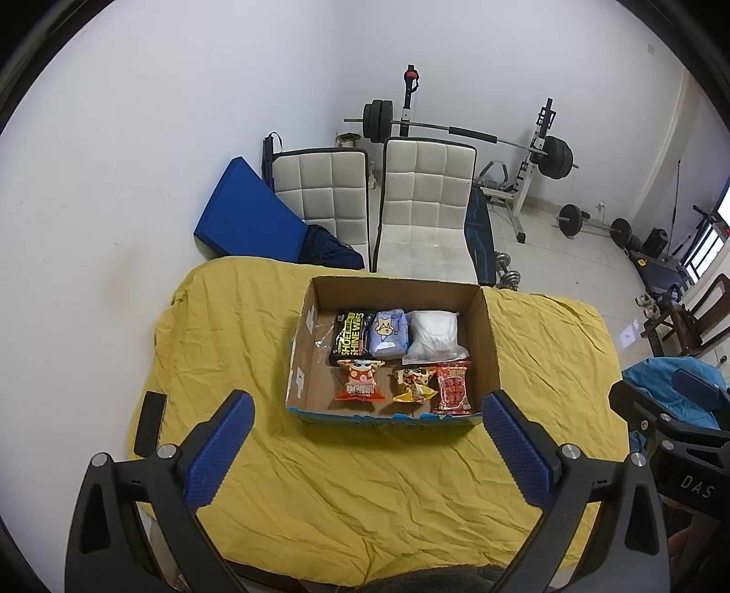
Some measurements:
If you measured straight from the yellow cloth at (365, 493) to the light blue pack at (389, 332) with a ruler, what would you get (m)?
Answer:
0.305
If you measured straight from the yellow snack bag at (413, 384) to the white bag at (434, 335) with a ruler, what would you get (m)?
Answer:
0.097
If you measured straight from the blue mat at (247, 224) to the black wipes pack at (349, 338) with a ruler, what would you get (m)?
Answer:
0.525
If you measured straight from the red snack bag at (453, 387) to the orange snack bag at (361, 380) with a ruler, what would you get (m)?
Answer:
0.166
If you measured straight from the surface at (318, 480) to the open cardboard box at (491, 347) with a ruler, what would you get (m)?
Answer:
0.376
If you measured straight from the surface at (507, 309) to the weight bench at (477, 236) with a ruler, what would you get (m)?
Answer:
1.172
